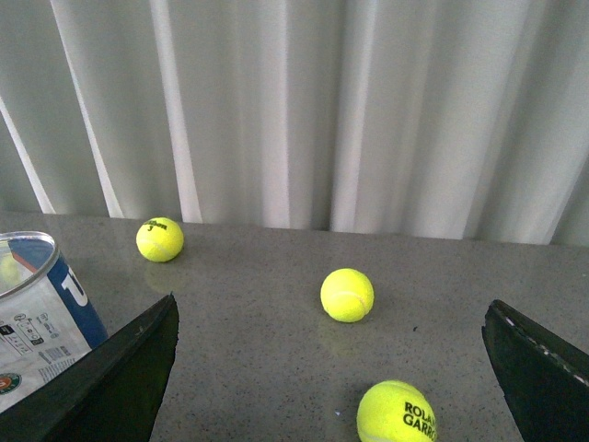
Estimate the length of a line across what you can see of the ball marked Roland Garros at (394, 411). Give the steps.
Real span: about 6.3 cm
Edge pixels: (357, 411), (433, 411)
Span in pixels = 433 - 357 = 76 px
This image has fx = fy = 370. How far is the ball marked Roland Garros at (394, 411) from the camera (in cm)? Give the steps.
Distance = focal length * real span / span in pixels = 370 * 6.3 / 76 = 30.7 cm
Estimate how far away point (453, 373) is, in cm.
41.1
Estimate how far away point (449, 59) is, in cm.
52.3
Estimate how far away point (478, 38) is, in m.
0.497
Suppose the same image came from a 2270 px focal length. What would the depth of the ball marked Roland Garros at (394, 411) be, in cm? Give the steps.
Distance = focal length * real span / span in pixels = 2270 * 6.3 / 76 = 188.2 cm
